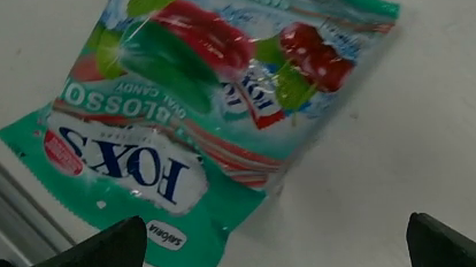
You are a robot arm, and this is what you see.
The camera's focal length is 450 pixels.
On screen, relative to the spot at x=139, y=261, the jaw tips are higher.
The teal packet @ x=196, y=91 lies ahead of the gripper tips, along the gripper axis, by 7 centimeters.
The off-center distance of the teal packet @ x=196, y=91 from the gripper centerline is 4 centimeters to the left.
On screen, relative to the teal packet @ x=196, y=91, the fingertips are lower.
